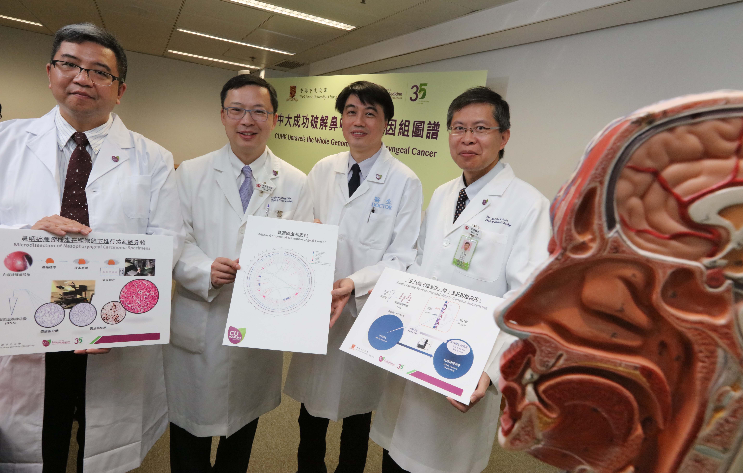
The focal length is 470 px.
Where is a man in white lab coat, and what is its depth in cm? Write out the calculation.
Position in the image: (361, 262)
Edge pixels: (325, 470), (379, 87)
Apparent size = √((379 − 325)² + (470 − 87)²) = 387 px
Actual size ≈ 114.3 cm
Depth = focal length × actual size / apparent size = 470 × 114.3 / 387 = 138.8 cm
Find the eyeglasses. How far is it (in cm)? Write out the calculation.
Position in the image: (90, 73)
Edge pixels: (51, 63), (122, 82)
Apparent size = √((122 − 51)² + (82 − 63)²) = 73 px
Actual size ≈ 16.3 cm
Depth = focal length × actual size / apparent size = 470 × 16.3 / 73 = 104.9 cm
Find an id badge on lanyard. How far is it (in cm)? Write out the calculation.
Position in the image: (466, 246)
Edge pixels: (459, 267), (474, 225)
Apparent size = √((474 − 459)² + (267 − 225)²) = 45 px
Actual size ≈ 11.2 cm
Depth = focal length × actual size / apparent size = 470 × 11.2 / 45 = 117.0 cm
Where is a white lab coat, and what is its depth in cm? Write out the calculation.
Position in the image: (205, 309)
Edge pixels: (207, 436), (227, 146)
Apparent size = √((227 − 207)² + (436 − 146)²) = 291 px
Actual size ≈ 77.8 cm
Depth = focal length × actual size / apparent size = 470 × 77.8 / 291 = 125.7 cm
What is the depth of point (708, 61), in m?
1.993
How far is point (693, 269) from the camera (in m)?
0.471
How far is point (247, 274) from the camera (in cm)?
109.7
